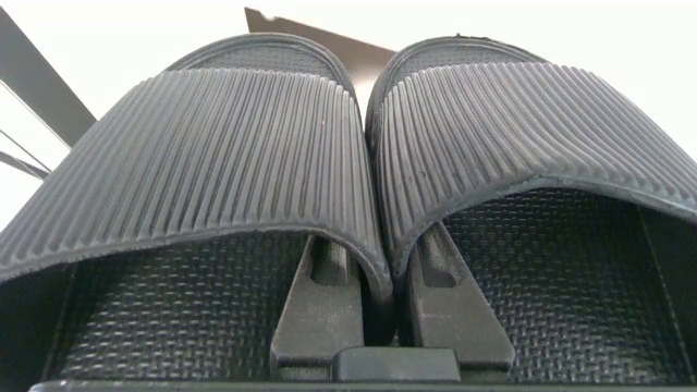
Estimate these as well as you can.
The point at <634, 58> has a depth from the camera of 42.4 cm.
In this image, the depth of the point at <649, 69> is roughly 43.0 cm.
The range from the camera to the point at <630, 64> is 43.0 cm.
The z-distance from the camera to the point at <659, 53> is 41.5 cm.
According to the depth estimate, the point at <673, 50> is 40.8 cm from the camera.
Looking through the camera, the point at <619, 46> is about 41.7 cm away.
